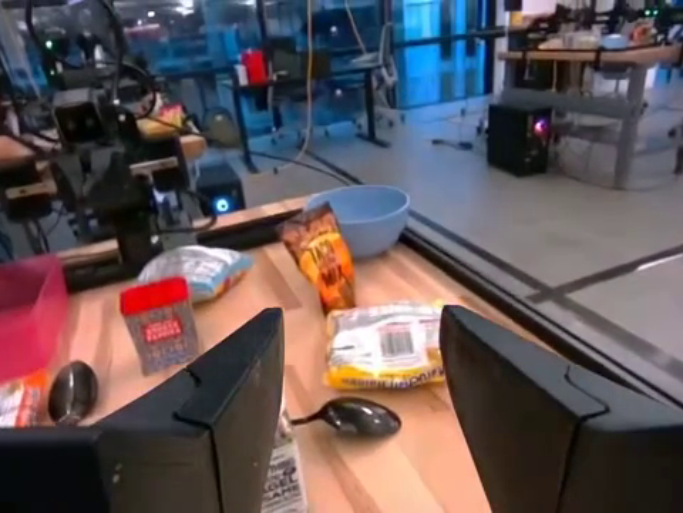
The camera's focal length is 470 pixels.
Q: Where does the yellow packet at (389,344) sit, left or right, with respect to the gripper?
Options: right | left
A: right
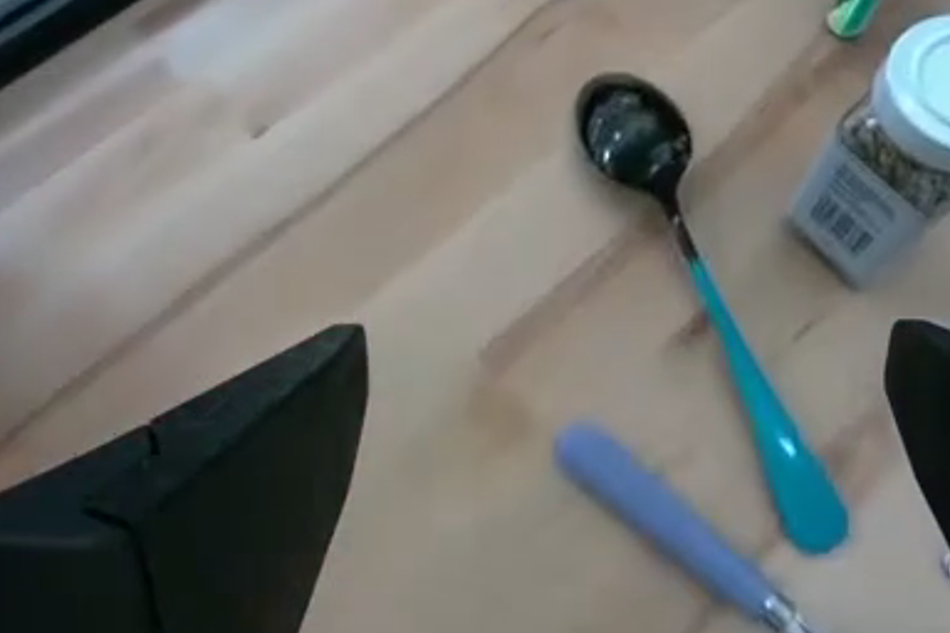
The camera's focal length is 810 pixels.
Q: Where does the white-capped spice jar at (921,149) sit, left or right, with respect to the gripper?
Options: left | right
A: right
